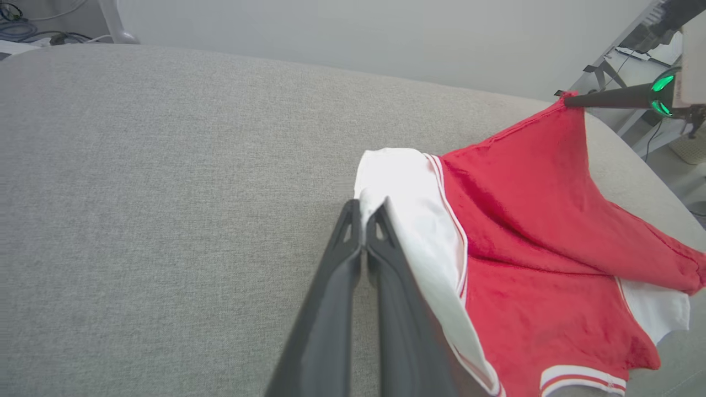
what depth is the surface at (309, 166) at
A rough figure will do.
Around 27 centimeters
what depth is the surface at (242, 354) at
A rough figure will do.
Around 18 centimeters
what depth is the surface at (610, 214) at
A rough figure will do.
Around 32 centimeters
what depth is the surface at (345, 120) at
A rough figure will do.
Around 33 centimeters
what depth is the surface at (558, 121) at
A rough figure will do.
Around 29 centimeters
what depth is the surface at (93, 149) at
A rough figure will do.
Around 23 centimeters
